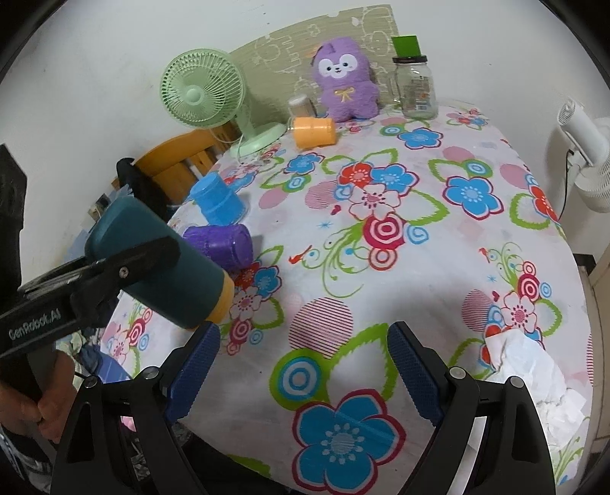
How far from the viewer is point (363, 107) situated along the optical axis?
434 mm

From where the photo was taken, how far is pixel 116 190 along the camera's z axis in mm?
1058

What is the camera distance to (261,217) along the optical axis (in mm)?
342

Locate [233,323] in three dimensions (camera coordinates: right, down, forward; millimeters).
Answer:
(-75, 69, 241)

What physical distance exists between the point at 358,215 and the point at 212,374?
243mm

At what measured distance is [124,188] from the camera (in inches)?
35.46

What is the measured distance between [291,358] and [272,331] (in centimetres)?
3.5

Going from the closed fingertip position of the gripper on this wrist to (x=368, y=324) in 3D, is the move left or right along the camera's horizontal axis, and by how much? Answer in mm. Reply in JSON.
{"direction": "right", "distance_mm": 54}

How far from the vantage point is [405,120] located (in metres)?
0.396

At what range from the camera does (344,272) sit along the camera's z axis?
0.230m

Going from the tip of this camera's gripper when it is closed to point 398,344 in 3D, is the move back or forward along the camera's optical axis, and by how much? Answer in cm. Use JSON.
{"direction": "back", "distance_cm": 3.0}

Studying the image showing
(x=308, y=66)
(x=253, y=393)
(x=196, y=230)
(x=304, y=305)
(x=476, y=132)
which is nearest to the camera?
(x=253, y=393)

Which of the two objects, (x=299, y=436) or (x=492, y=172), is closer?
(x=299, y=436)

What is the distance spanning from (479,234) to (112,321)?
23.66 inches

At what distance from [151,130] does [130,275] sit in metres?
0.995

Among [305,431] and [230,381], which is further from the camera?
[230,381]

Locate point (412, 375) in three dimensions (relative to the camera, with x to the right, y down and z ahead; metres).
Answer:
(0.045, 0.048, 0.082)

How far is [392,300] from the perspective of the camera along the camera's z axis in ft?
0.636

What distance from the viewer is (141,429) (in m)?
0.042

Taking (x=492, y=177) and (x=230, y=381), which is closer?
(x=230, y=381)

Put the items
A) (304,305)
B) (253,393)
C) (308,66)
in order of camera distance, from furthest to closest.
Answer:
(308,66), (304,305), (253,393)

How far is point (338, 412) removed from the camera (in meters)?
0.152

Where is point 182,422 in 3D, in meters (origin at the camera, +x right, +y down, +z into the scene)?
(-0.129, 0.173, 0.182)

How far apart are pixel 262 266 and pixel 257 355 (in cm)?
10.9

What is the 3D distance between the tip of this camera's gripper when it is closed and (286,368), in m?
0.086

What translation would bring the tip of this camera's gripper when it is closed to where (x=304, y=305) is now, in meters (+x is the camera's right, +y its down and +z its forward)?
(0.000, 0.007, 0.095)

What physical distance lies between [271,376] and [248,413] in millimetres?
42
